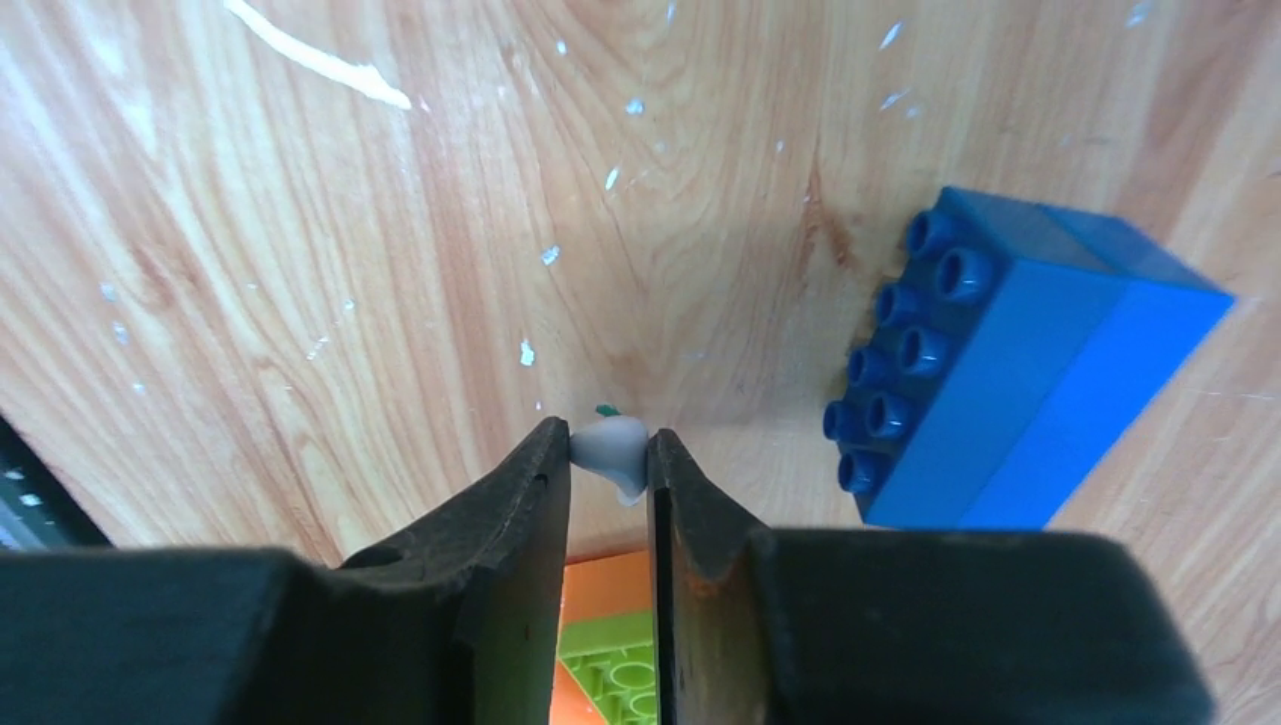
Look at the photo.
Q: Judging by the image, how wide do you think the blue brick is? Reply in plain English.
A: The width across the blue brick works out to 2.0 inches.
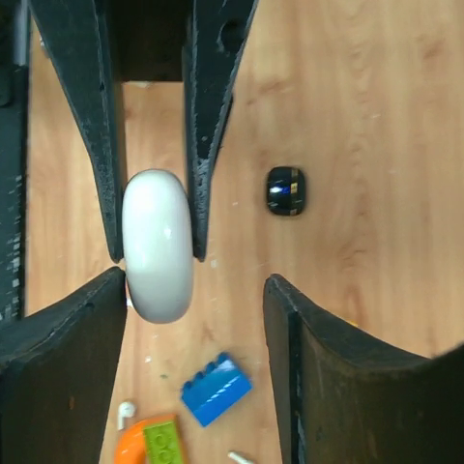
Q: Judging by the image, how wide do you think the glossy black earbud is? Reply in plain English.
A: The width across the glossy black earbud works out to 1.6 inches.
